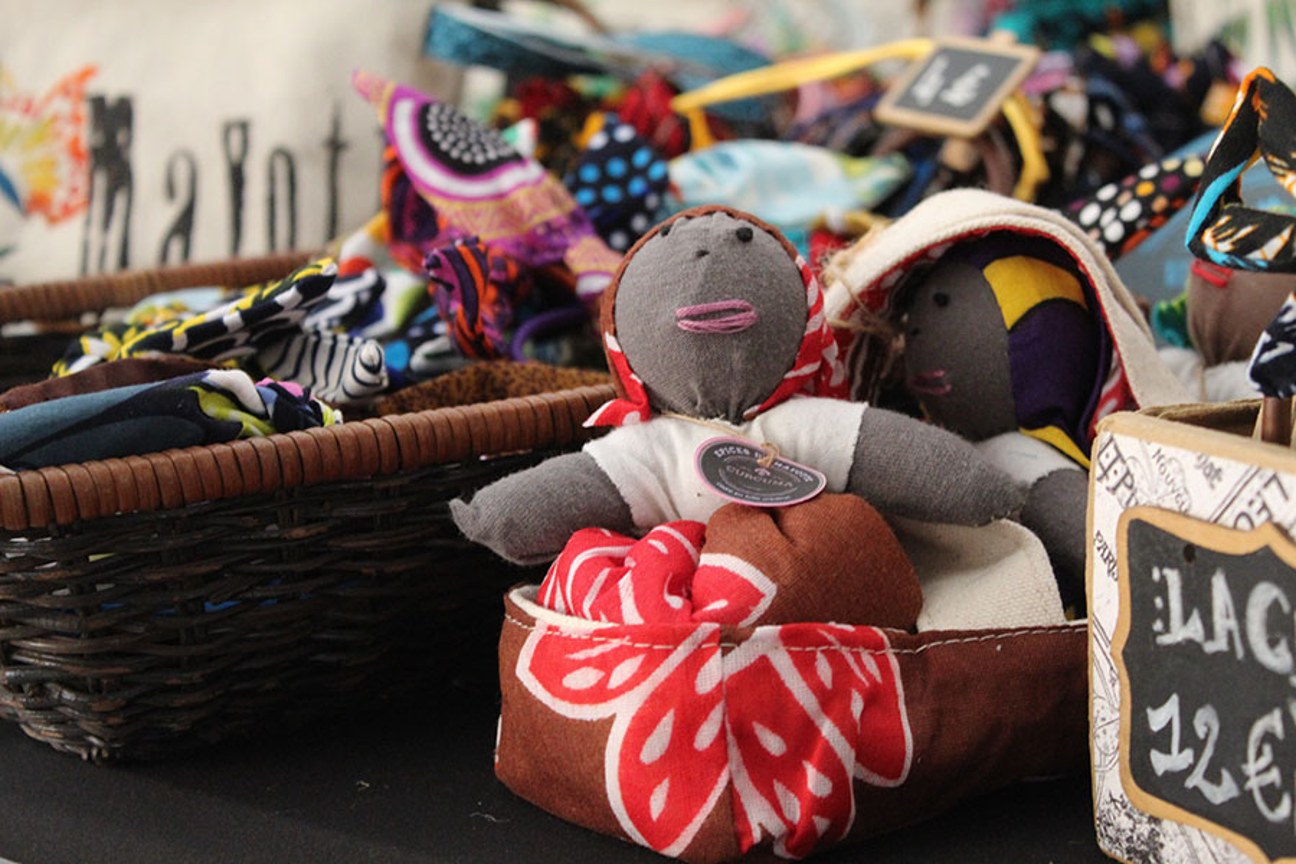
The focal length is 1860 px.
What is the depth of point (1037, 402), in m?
0.611
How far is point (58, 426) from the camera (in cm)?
54.2
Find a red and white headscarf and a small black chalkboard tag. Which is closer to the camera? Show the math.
Red and white headscarf: at (798, 379), depth ≈ 57.7 cm
Small black chalkboard tag: at (956, 87), depth ≈ 83.0 cm
Depths: 57.7 < 83.0
Closer to the camera: red and white headscarf
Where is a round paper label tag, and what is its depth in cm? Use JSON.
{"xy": [752, 477], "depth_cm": 55.1}
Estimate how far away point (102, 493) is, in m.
0.533
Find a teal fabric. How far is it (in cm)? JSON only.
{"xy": [784, 180], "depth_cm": 82.4}
